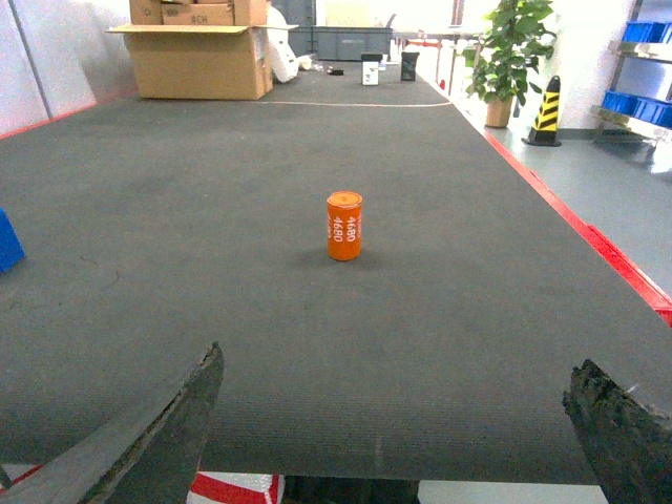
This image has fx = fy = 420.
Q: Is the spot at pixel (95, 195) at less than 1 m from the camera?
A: Yes.
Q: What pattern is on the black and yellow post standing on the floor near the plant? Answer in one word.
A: Stripes
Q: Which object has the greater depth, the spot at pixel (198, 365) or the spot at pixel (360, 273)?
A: The spot at pixel (360, 273).
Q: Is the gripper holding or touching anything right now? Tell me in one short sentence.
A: No, the gripper's jaws are open and not holding anything.
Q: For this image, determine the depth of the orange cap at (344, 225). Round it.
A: 0.53 m.
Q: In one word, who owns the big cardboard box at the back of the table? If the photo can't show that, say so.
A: Unknown
